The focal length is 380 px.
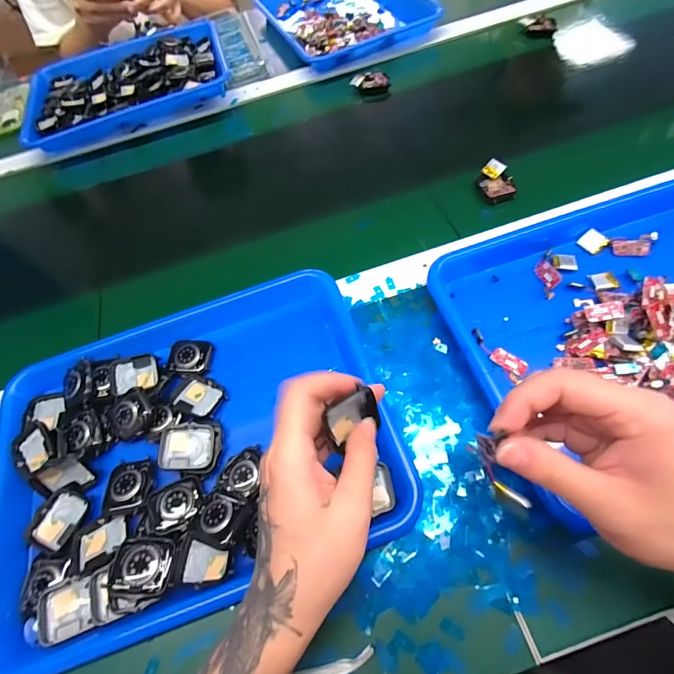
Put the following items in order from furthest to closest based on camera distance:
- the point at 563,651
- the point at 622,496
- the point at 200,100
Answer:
the point at 200,100 → the point at 563,651 → the point at 622,496

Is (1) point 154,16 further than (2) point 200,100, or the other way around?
(1) point 154,16

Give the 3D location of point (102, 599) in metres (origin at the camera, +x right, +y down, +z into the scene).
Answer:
(-0.170, 0.191, 0.281)

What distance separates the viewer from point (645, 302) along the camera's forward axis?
315 millimetres

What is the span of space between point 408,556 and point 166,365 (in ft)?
0.890

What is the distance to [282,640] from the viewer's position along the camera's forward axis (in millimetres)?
195

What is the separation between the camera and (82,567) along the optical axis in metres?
0.297

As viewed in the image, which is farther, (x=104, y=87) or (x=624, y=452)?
(x=104, y=87)

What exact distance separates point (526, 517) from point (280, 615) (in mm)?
192

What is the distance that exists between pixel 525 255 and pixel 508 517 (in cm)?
24.7

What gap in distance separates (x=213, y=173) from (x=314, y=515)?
114.5cm

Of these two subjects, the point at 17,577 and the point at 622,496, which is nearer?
the point at 622,496

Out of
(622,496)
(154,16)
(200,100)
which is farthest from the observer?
(154,16)

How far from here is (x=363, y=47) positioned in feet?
1.947

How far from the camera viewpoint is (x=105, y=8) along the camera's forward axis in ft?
2.127

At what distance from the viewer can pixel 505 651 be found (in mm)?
258

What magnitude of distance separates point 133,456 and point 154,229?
1.530 m

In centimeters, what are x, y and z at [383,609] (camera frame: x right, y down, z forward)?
(3.3, 19.5, 27.7)

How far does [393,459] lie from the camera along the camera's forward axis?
29.9 centimetres

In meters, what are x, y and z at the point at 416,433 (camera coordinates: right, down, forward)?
(0.067, 0.082, 0.325)

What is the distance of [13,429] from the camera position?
0.349 m

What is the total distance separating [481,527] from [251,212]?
117.4 cm

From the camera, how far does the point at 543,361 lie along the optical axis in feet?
1.094
